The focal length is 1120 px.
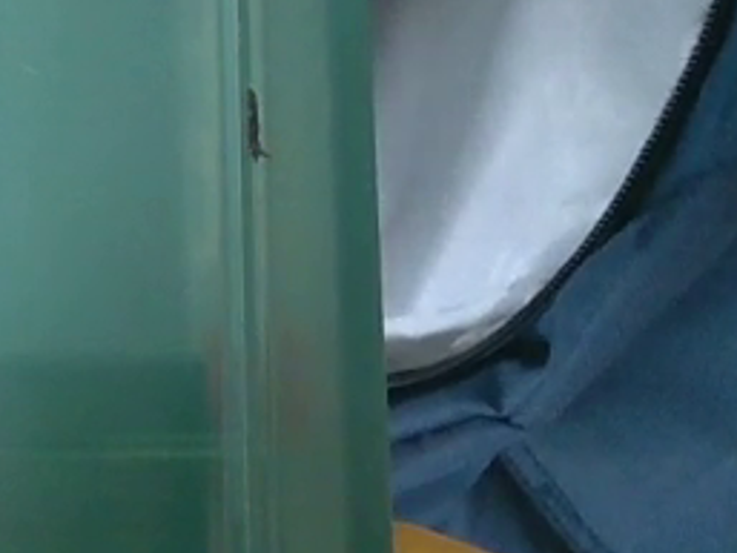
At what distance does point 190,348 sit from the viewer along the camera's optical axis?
0.058 m

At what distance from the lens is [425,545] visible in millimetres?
89

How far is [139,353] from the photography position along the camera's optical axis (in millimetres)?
57

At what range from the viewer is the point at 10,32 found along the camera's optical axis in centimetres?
5.9

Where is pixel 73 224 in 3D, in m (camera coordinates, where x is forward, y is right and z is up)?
(0.058, -0.016, 0.003)

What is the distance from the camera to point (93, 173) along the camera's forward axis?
5.8 cm

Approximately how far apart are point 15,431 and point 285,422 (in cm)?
1.4

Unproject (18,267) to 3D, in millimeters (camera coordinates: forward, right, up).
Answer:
(57, -18, 0)

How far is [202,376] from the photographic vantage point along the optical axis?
0.058 meters

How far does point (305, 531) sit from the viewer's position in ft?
0.194

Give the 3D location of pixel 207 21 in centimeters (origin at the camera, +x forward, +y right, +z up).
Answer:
(6.1, -0.9, 1.4)

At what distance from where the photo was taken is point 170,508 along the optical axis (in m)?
0.058

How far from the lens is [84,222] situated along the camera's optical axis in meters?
0.058
